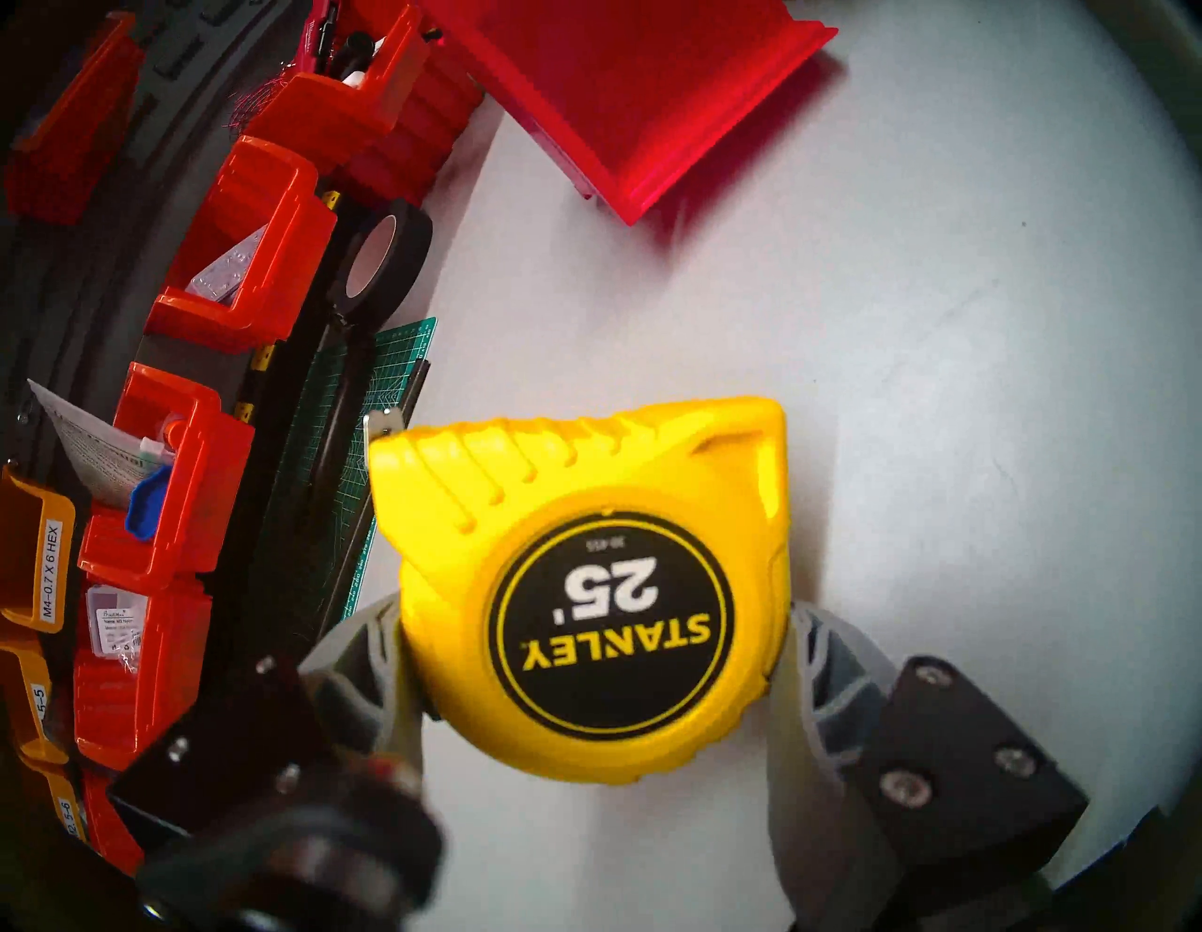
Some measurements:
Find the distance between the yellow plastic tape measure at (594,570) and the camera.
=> 7.9cm.
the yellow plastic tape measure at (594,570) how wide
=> 7.5cm.
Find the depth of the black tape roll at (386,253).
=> 33.6cm.
